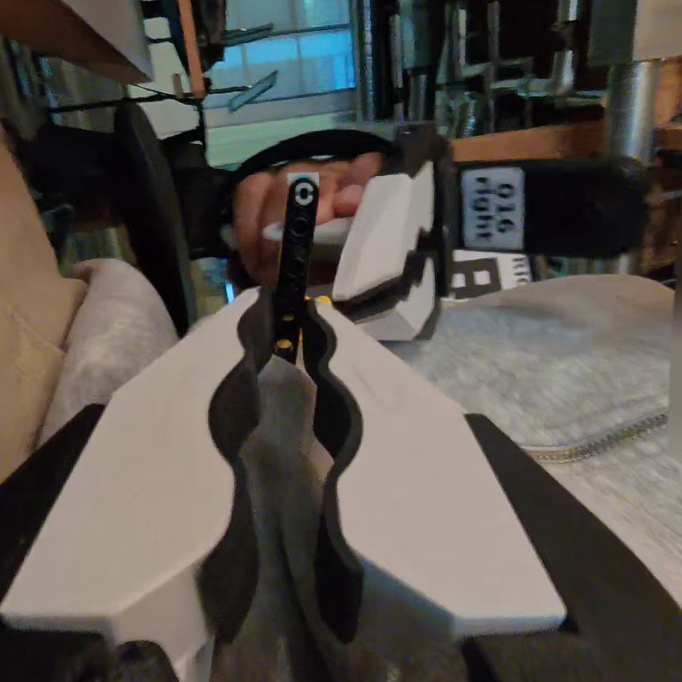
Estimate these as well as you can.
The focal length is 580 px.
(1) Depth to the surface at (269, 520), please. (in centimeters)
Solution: ~14.4 centimeters
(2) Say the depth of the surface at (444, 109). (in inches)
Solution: ~189.0 inches
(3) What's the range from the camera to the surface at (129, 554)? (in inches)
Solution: ~2.7 inches
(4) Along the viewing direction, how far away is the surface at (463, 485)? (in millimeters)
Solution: ~82 millimeters
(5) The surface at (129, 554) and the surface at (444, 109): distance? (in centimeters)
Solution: ~516.4 centimeters
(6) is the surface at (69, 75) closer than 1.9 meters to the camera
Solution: nope
